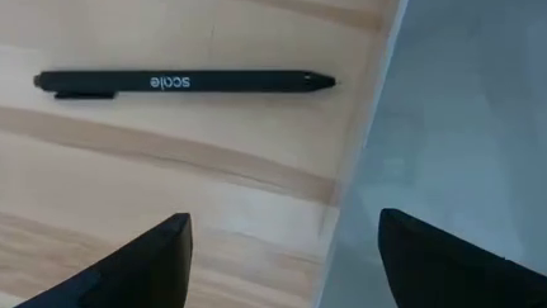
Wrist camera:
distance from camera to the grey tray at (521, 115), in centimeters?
18.9 centimeters
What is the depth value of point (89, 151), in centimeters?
20.3 centimeters
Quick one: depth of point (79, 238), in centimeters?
21.1 centimeters
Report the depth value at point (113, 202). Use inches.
8.1 inches
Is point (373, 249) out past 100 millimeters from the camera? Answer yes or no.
yes
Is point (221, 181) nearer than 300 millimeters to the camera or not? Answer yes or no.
yes
